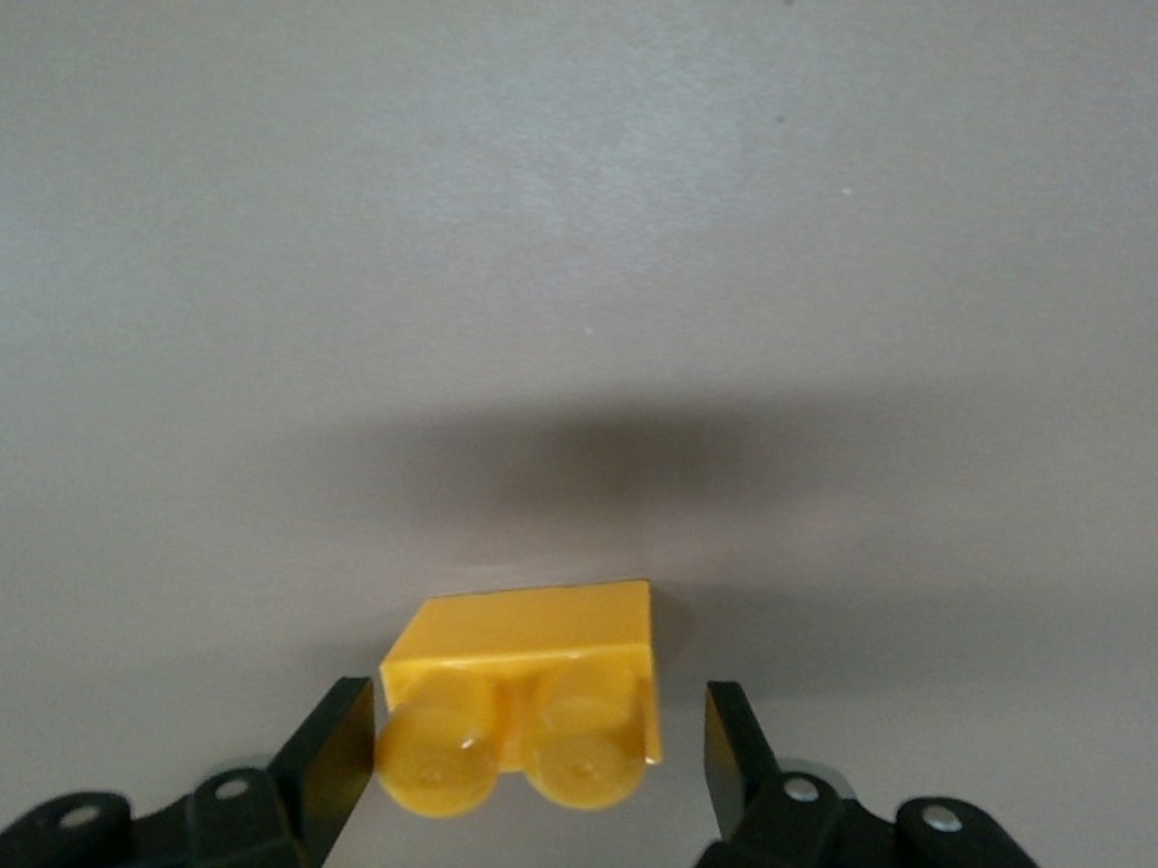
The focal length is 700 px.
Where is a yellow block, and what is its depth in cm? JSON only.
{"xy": [532, 682], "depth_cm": 15.9}
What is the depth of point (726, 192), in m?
0.170
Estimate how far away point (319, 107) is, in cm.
17.0
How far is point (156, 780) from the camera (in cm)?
21.4
